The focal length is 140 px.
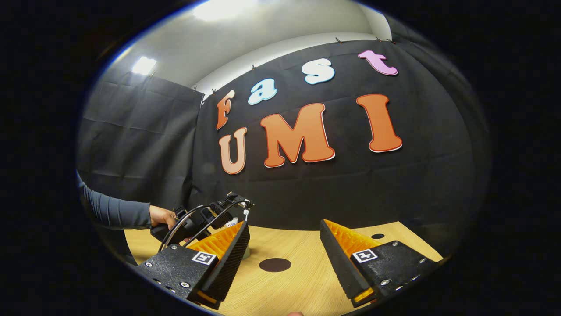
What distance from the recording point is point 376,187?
0.469 m

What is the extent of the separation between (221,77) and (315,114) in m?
1.587

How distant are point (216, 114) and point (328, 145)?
971 millimetres

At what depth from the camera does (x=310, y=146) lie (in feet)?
2.009

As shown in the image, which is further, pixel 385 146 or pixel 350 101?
pixel 350 101

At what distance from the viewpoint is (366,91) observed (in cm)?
48.7

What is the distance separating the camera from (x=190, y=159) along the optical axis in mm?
1029

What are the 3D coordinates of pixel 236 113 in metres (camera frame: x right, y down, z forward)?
(-0.324, -0.386, 0.899)

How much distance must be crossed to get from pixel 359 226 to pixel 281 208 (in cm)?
39.4

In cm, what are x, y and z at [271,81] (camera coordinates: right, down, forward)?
(-7.3, -58.7, 76.8)

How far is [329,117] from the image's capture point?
0.573 meters

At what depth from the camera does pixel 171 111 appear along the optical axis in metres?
0.871

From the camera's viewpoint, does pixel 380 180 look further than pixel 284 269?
Yes

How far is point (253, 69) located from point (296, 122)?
742 mm

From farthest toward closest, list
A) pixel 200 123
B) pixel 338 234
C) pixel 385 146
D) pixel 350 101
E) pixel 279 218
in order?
pixel 200 123 > pixel 279 218 > pixel 350 101 > pixel 385 146 > pixel 338 234

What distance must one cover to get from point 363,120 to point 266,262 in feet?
2.242

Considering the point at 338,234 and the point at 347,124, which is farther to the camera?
the point at 347,124

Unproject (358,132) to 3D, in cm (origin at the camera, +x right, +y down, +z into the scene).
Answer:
(31.3, -13.9, 50.9)

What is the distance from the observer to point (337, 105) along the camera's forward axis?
21.85 inches

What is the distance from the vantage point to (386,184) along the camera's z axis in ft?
1.467

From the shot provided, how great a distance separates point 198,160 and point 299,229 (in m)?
0.973

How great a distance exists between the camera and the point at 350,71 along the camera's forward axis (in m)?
0.520

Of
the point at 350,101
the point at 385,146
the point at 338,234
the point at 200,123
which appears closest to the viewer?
the point at 338,234
